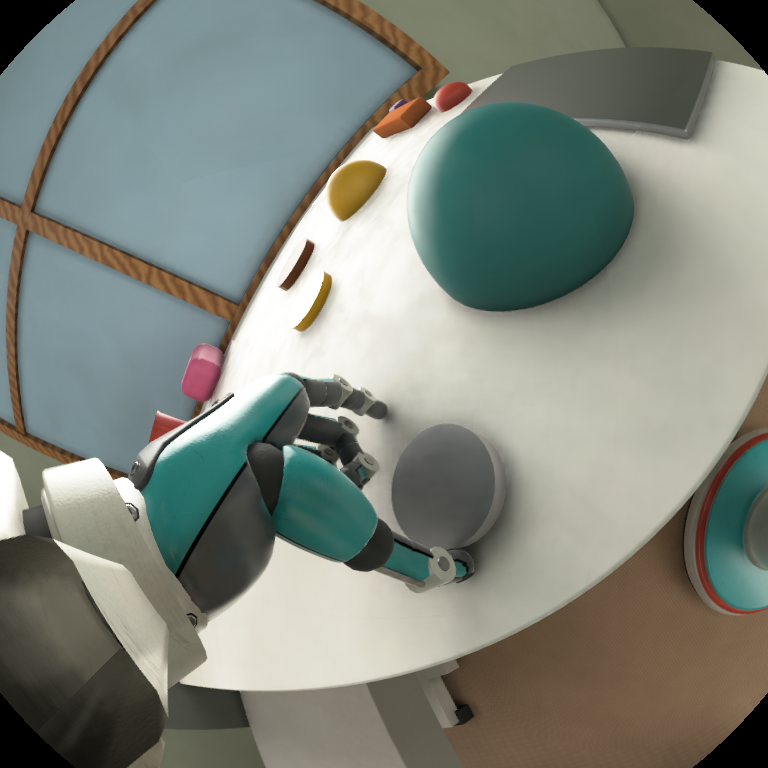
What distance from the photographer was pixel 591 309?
0.260 ft

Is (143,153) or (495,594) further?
(143,153)

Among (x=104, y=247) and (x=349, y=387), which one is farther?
(x=104, y=247)

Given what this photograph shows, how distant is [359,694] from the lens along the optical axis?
27.1 cm

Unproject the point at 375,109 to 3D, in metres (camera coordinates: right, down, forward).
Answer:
(-0.021, -0.686, 0.518)

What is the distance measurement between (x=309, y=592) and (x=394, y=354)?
142mm

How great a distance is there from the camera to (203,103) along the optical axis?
36.8 cm

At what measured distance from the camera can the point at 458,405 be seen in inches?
4.34

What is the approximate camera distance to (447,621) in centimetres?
7.7

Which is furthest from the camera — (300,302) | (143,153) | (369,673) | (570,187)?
(143,153)

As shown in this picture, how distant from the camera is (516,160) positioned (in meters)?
0.07

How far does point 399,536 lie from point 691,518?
0.72 m

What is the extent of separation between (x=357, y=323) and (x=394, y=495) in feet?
0.40

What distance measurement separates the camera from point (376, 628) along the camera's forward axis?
3.78 inches

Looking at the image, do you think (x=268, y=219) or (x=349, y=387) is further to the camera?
(x=268, y=219)

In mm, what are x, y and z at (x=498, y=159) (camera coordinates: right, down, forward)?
(36, -70, 69)

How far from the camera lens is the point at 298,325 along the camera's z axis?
0.862ft

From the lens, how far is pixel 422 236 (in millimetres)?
107

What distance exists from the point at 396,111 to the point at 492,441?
1.569 feet

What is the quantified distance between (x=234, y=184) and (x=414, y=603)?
796 millimetres

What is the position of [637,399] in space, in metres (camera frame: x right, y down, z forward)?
(0.070, 0.004, 0.061)

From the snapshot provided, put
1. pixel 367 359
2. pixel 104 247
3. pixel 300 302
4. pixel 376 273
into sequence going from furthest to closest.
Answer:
1. pixel 104 247
2. pixel 300 302
3. pixel 376 273
4. pixel 367 359
